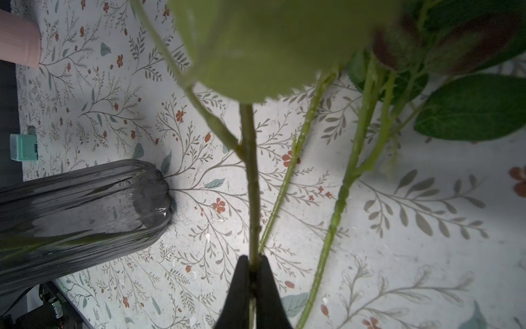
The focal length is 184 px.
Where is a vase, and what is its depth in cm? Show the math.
Pixel: (86, 205)
Edges: (63, 174), (92, 266)
Span in pixels = √((92 − 63)² + (266 − 174)²) = 96 px
True span ≈ 8.7 cm
Distance = focal length × true span ÷ span in pixels = 184 × 8.7 ÷ 96 = 16.7 cm
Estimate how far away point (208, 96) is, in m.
0.192
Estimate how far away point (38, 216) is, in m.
0.138
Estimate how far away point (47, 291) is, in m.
0.462
